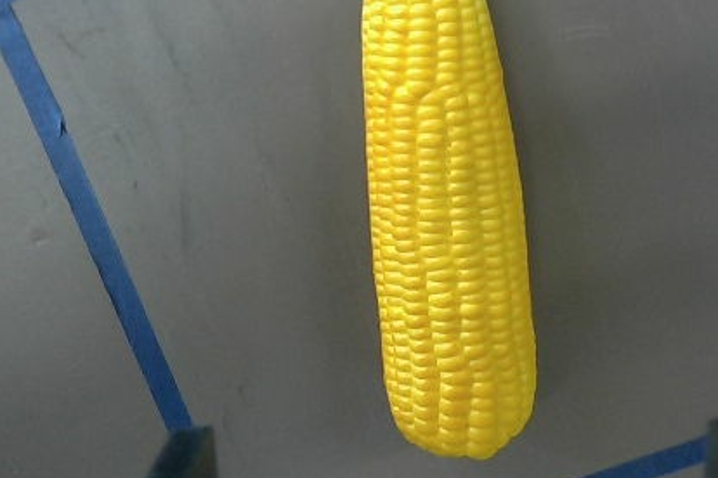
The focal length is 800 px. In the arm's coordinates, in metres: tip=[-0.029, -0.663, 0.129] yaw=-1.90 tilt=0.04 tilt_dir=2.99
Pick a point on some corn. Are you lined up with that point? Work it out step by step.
Corn: at (450, 265)
Where the gripper would land: (431, 312)
Error right in the image: about 0.005 m
Error up in the image: about 0.014 m
Image right, in the arm's axes = (cos(yaw), sin(yaw)) = (cos(-1.90), sin(-1.90)) = (-0.323, -0.946)
Image up, in the arm's axes = (-sin(yaw), cos(yaw)) = (0.946, -0.323)
Move = error right * image right + error up * image up = 0.005 * (-0.323, -0.946) + 0.014 * (0.946, -0.323) = (0.012, -0.009) m
Target = tip + move = (-0.029, -0.663) + (0.012, -0.009) = (-0.017, -0.672) m
Distance to move = sqrt(0.012^2 + (-0.009)^2) = 0.015 m
Lined up (within 0.02 m)? 0.015 < 0.02, so yes
